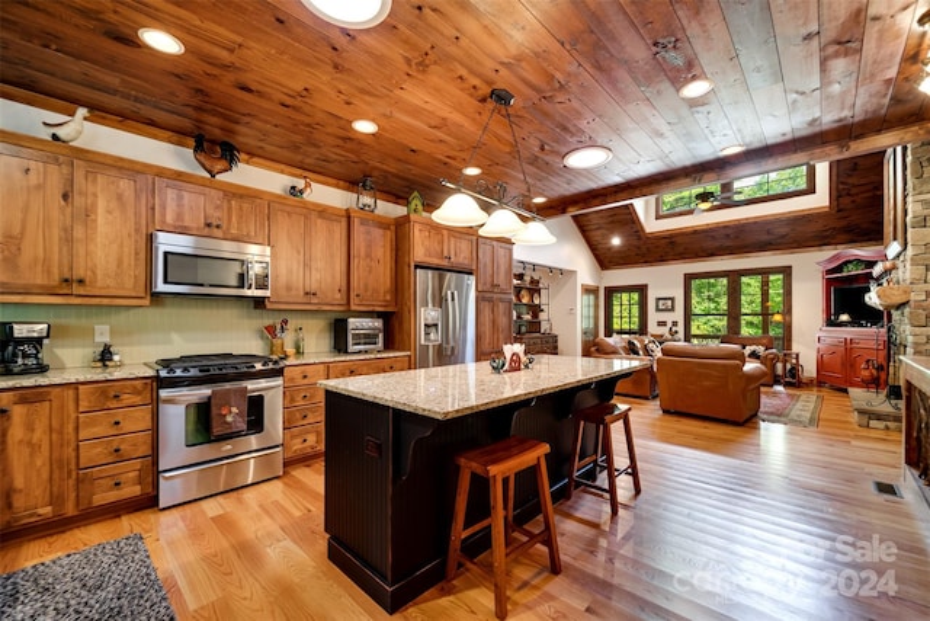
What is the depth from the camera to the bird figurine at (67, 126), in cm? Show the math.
Edge pixels: (45, 128), (89, 110)
Real span parallel to the image plane ≈ 30.8 cm
Span in the image = √((89 - 45)² + (128 - 110)²) = 48 px
Focal length ≈ 390 px
Distance from the camera = focal length · real span / span in the image = 390 · 30.8 / 48 = 250.2 cm
